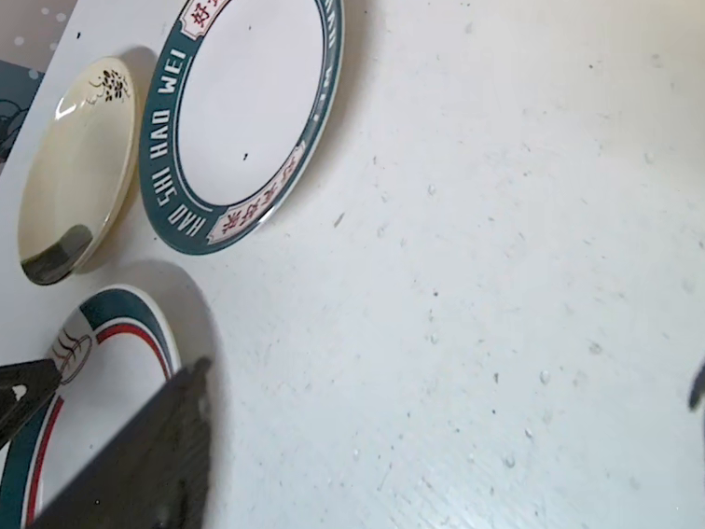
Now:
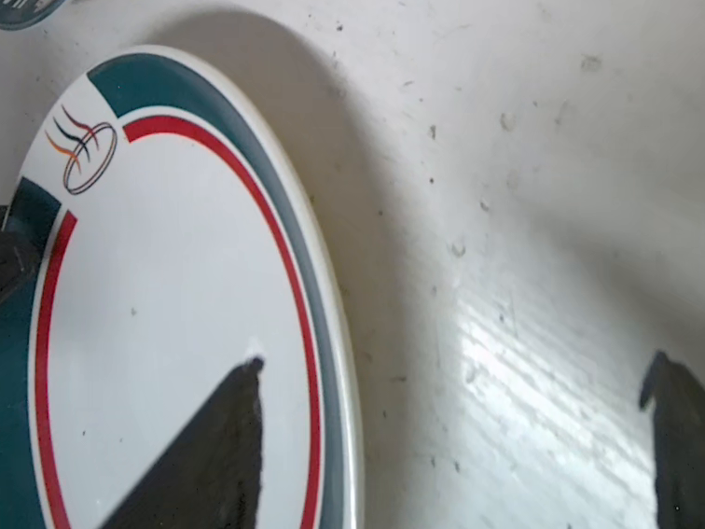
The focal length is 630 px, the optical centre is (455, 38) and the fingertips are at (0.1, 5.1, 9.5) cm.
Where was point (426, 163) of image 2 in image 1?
[491, 399]
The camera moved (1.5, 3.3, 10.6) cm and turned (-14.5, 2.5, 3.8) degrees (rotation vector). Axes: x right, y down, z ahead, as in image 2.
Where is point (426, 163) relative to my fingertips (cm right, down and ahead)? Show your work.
In image 1: (491, 399)
Lens distortion: small
Corrected for the turn = (491, 399) rotated by (14.5, -2.5, -3.8) degrees = (478, 208)
Disparity in x = 478 − 426 = 52 px
Pixels from centre = 478 − 455 = 23 px
Depth = (focal length × move right − pixels from centre × move ahead) / disparity = (630 × 1.5 − 23 × 10.6) / 52 = (945 − 243.8) / 52 = 701.2 / 52 = 13.5 cm
Right of the camera ≈ -0.6 cm
Down from the camera ≈ 2.5 cm
From the fingertips = (right, down, depth) − fingertips = (-0.6, 2.5, 13.5) − (0.1, 5.1, 9.5) = (-0.7, -2.6, 4.0) cm
Would the fingertips close on that exact spot? no
